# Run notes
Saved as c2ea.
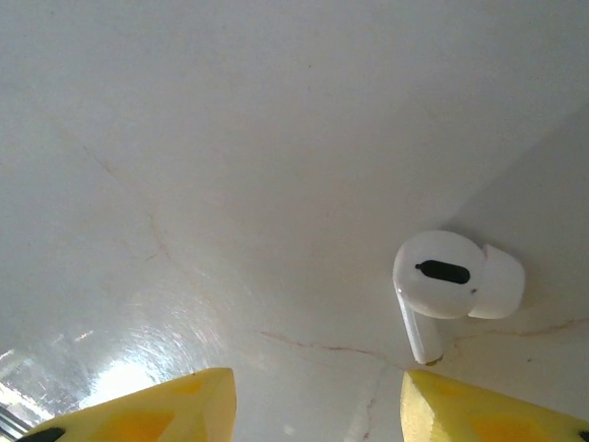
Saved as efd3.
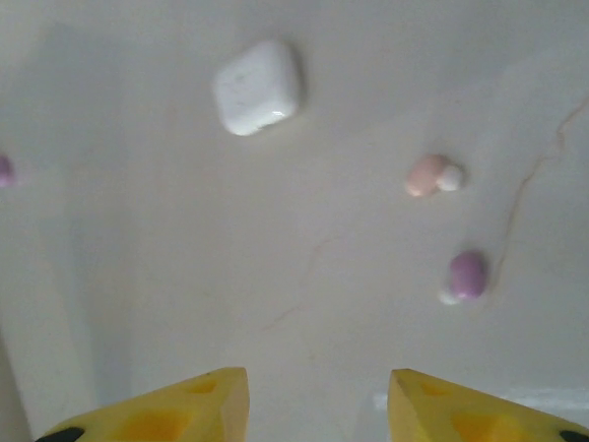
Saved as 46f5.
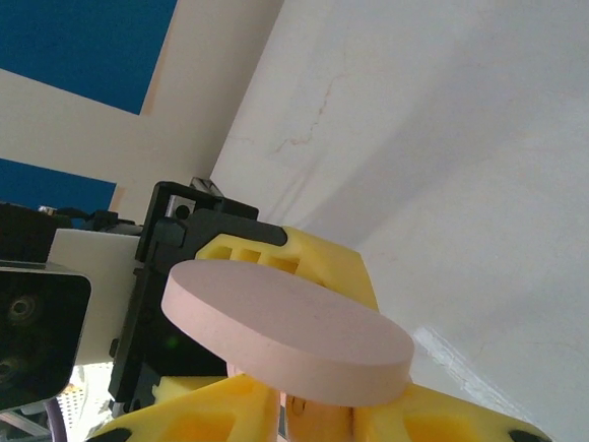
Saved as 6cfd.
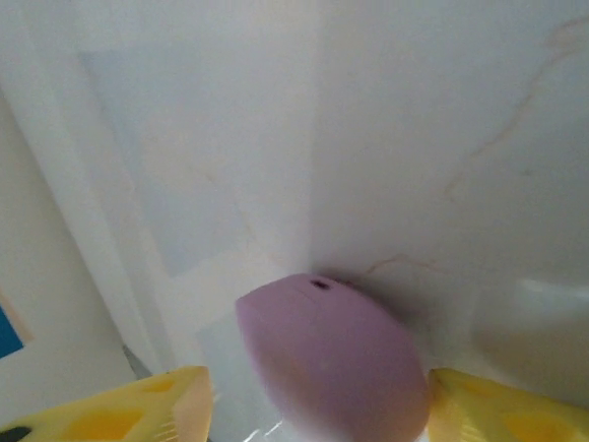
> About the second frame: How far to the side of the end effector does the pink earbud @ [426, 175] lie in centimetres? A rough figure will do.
I'd say 5 centimeters right.
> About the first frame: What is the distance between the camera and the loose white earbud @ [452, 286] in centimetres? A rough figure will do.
Around 8 centimeters.
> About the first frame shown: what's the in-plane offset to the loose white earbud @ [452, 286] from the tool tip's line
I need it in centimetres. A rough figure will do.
Move 3 centimeters right and 3 centimeters up to align with the loose white earbud @ [452, 286].
